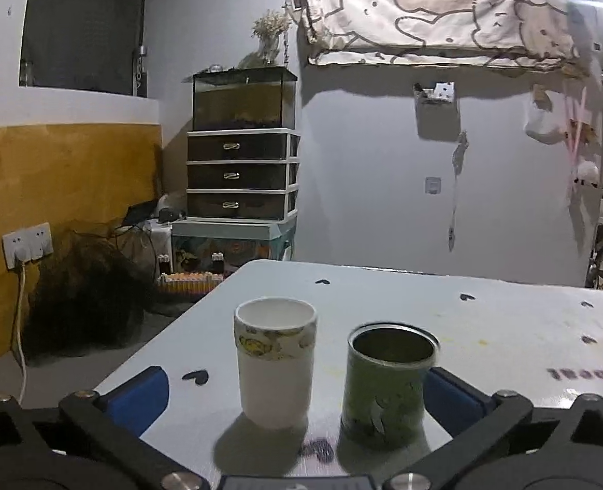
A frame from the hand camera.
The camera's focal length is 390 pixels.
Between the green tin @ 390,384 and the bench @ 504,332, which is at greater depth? bench
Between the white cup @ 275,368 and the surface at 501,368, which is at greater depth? surface at 501,368
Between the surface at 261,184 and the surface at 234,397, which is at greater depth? surface at 261,184
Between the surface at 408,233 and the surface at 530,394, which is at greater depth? surface at 408,233
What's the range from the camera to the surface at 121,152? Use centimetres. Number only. 118.7
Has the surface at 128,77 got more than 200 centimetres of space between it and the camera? no
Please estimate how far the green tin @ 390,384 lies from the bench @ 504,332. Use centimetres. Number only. 30.7
